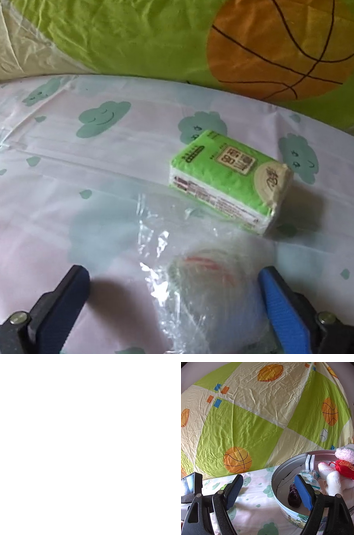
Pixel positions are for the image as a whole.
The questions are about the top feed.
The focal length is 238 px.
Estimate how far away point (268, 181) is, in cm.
13.0
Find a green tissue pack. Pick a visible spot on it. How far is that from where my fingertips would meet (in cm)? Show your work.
Where the fingertips would meet: at (172, 267), depth ≈ 13.1 cm
Green tissue pack: at (230, 181), depth ≈ 12.9 cm
Forward = object depth - fingertip depth = 12.9 - 13.1 = -0.2 cm
Right of the fingertips ≈ 3.3 cm
Down from the fingertips ≈ -4.8 cm
Distance = √(forward² + right² + down²) = √((-0.2)² + 3.3² + (-4.8)²) = 5.8 cm
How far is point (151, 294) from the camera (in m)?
0.11
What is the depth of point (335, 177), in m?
0.18
